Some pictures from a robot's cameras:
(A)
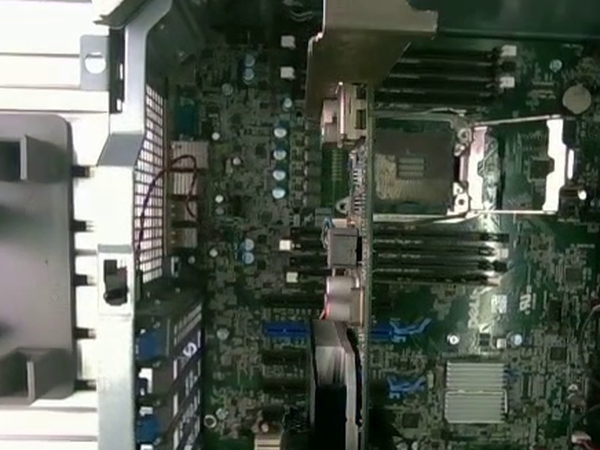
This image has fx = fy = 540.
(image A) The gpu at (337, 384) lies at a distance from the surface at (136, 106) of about 16.7 cm.
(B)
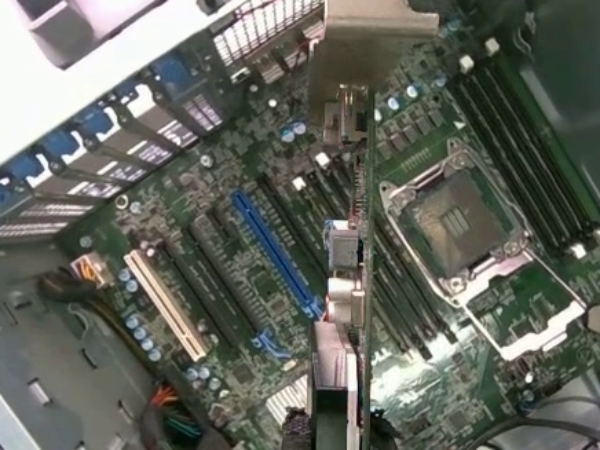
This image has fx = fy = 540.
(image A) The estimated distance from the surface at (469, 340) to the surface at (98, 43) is 30.0 cm.
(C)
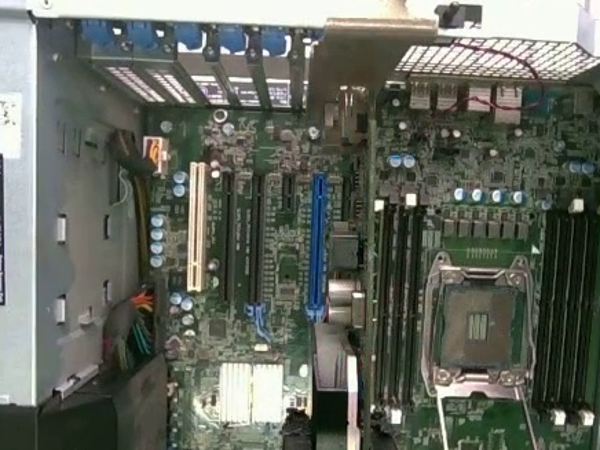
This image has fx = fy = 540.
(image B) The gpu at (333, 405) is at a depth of 12.9 cm.
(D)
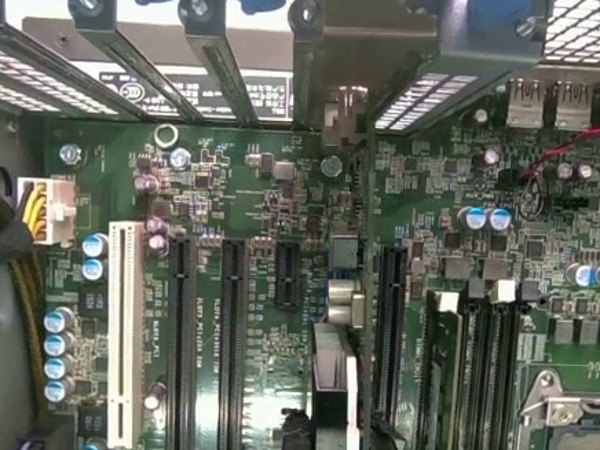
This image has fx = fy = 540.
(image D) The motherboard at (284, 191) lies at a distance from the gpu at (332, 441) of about 10.5 cm.
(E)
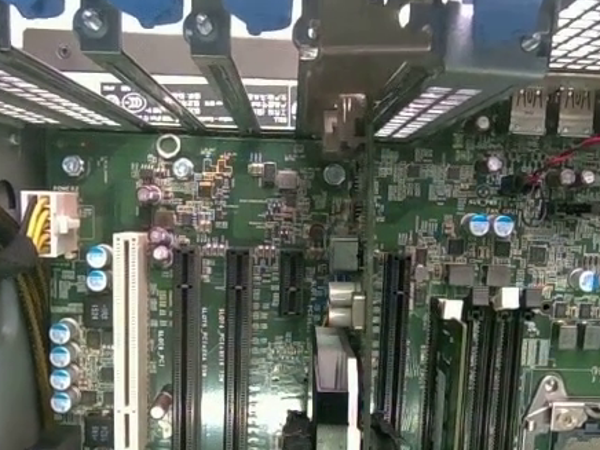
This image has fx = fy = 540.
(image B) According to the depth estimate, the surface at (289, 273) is 36.7 cm from the camera.
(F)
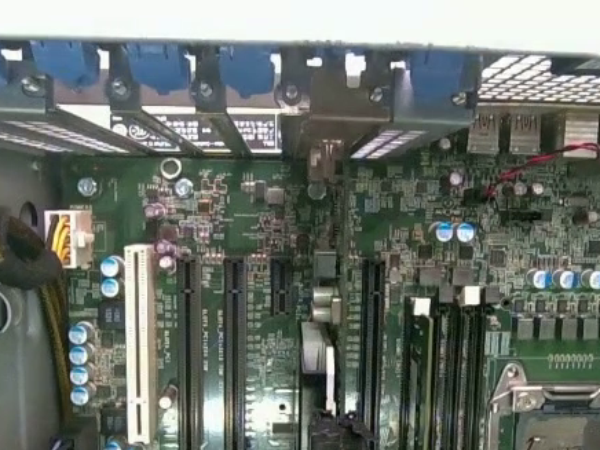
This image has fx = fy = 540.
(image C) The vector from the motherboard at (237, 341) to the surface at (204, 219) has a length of 8.8 cm.
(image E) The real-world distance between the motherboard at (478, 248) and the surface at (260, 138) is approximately 9.6 cm.
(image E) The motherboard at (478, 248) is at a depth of 21.4 cm.
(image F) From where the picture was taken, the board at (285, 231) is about 24.3 cm away.
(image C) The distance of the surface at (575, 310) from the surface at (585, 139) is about 12.0 cm.
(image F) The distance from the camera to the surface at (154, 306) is 23.8 cm.
